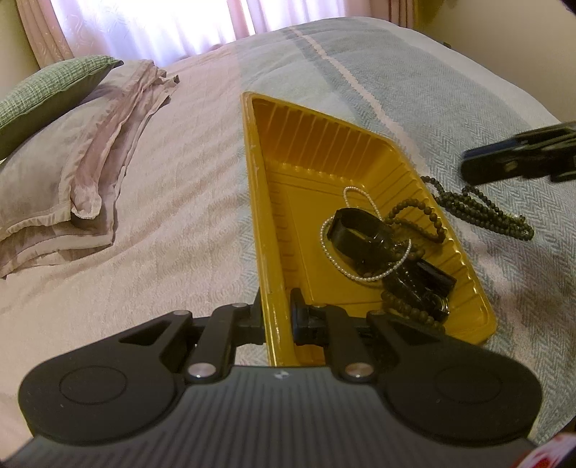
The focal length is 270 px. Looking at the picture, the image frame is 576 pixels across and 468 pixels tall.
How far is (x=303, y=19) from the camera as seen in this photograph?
138.8 cm

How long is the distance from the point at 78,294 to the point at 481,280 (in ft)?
1.650

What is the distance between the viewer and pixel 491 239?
25.3cm

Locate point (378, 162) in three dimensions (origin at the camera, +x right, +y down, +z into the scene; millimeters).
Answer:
(122, -86, 322)

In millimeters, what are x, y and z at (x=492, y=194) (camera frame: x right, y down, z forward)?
(301, -50, 297)

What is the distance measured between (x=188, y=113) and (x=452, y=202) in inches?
23.24

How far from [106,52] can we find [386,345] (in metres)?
2.108

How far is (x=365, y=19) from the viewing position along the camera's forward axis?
0.958 metres

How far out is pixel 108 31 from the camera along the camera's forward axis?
1.125m

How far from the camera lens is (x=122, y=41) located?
1221mm

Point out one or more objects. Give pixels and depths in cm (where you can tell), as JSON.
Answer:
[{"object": "yellow plastic tray", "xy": [273, 179]}, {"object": "blue-grey blanket", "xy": [449, 107], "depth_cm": 42.3}, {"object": "dark green bead necklace", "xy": [478, 211]}, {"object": "green cushion", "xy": [47, 94]}, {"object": "white pearl bracelet", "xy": [333, 260]}, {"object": "black bangle", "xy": [355, 230]}]

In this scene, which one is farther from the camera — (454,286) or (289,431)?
(454,286)

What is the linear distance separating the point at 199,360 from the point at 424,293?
206 mm

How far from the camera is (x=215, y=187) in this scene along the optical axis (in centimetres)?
36.7

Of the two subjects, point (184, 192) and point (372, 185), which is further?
point (184, 192)

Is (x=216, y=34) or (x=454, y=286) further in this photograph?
(x=216, y=34)

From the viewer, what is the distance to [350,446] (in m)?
0.034

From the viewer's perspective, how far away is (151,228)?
13.63 inches
